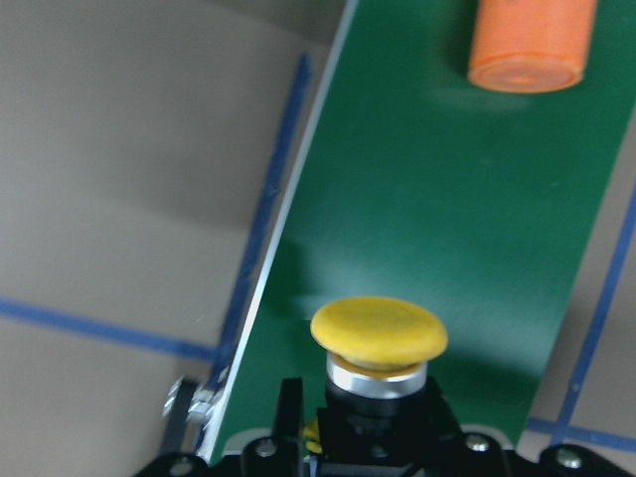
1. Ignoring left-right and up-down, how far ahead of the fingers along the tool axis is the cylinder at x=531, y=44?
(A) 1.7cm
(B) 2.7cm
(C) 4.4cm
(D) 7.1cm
B
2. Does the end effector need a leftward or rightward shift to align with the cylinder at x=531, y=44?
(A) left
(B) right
B
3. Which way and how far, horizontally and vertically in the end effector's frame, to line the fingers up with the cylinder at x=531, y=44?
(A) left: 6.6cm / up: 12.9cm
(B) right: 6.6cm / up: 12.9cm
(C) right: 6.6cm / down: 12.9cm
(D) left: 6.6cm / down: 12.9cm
B
